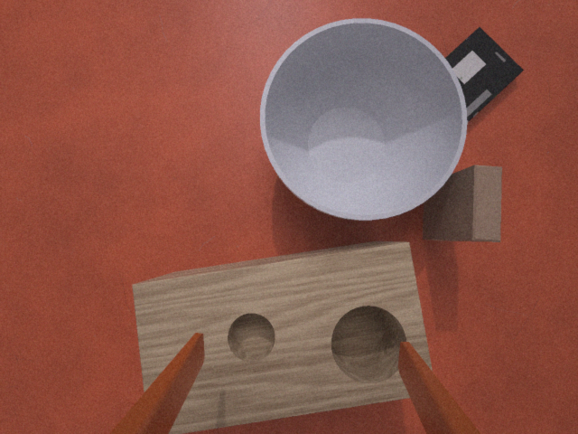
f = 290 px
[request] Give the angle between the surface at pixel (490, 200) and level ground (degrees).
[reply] approximately 0 deg
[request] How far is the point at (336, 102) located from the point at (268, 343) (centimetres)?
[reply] approximately 14 cm
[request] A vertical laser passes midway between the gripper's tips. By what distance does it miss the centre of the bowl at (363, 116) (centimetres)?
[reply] approximately 10 cm
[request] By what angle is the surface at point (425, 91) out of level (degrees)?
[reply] approximately 68 deg
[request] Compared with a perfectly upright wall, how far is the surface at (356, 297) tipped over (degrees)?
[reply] approximately 90 deg
